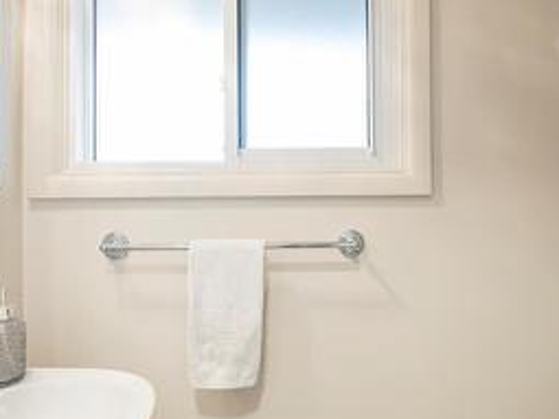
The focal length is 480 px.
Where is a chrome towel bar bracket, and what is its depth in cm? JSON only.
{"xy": [340, 244], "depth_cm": 113.3}
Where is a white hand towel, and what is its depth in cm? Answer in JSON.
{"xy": [224, 312], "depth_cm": 111.2}
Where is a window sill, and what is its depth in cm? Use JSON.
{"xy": [229, 183], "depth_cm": 114.5}
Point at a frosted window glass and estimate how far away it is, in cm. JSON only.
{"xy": [158, 25], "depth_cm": 122.6}
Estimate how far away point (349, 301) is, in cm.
115.9
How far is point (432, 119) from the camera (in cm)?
116.9
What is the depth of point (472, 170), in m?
1.165
